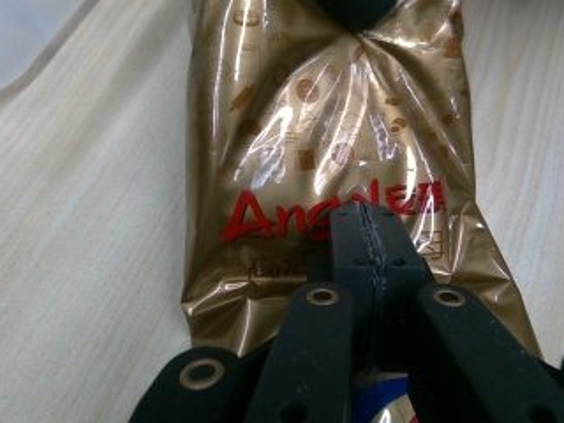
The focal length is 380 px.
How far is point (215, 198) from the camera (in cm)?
8.9
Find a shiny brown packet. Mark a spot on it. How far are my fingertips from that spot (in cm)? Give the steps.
Where the fingertips would meet: pixel (360, 237), depth: about 11.4 cm
Shiny brown packet: pixel (328, 110), depth: about 9.7 cm
Ahead = object depth - fingertip depth = 9.7 - 11.4 = -1.7 cm
Right of the fingertips: about -0.9 cm
Down from the fingertips: about -3.3 cm
Distance = sqrt(ahead^2 + right^2 + down^2) = sqrt((-1.7)^2 + (-0.9)^2 + (-3.3)^2) = 3.8 cm
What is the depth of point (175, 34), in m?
0.136
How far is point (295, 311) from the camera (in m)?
0.067
